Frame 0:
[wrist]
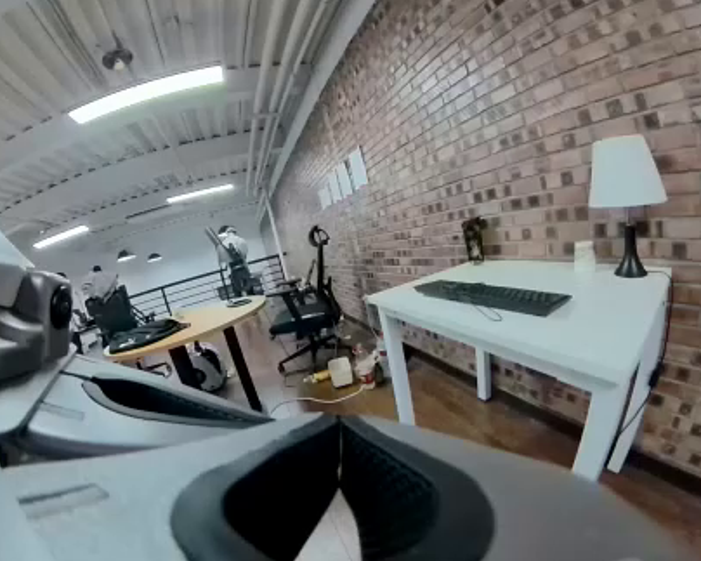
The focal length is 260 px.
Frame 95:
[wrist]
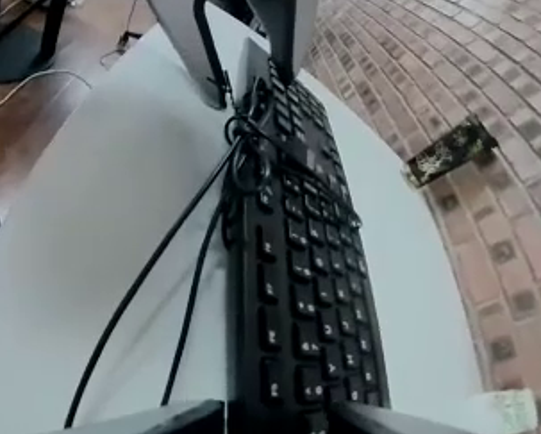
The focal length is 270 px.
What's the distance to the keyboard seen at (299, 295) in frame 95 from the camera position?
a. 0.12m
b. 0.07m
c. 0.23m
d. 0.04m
a. 0.12m
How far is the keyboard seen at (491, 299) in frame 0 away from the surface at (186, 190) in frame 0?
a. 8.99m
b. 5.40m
b. 5.40m
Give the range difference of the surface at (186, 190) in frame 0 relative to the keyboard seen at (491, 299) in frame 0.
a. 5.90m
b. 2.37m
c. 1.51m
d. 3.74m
d. 3.74m
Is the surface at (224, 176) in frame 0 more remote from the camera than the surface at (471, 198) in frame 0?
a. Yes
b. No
a. Yes
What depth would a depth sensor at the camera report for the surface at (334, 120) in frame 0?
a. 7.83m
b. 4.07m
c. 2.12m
c. 2.12m
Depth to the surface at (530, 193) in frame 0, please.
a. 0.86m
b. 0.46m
a. 0.86m
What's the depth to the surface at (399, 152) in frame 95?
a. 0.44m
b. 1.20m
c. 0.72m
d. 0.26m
c. 0.72m
